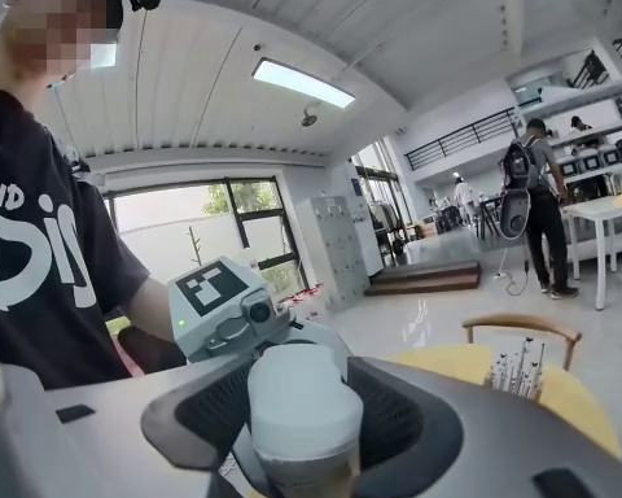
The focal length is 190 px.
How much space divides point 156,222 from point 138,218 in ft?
0.867

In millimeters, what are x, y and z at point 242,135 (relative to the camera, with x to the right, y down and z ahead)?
(-974, -1679, 2578)

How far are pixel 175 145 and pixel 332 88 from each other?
2.078 m

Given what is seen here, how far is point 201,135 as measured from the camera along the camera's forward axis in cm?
218.6

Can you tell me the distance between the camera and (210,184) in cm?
287.9

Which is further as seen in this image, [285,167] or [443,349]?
[285,167]

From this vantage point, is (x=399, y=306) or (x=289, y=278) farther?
(x=289, y=278)

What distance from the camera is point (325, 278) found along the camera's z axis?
3207mm

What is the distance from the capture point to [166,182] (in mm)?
2362

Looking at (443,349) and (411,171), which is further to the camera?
(411,171)

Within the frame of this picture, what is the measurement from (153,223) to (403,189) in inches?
205.10

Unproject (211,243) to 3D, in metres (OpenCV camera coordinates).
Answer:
(-1.494, -0.102, 2.749)

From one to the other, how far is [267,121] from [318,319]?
287.8 centimetres

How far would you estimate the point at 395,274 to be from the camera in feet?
11.136

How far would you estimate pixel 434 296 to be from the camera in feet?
7.871

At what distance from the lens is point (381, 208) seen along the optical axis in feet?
14.999

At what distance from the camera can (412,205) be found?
179.67 inches

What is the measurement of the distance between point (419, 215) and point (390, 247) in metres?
1.185

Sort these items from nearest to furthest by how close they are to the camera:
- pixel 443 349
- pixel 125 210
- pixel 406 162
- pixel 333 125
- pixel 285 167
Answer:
pixel 443 349 < pixel 125 210 < pixel 333 125 < pixel 285 167 < pixel 406 162

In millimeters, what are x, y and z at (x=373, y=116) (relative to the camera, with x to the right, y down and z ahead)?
(1117, -2338, 3054)

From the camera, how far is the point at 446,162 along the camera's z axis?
4193mm

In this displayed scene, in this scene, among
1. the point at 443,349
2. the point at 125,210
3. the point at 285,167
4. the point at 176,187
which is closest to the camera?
the point at 443,349

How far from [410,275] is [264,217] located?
106.38 inches
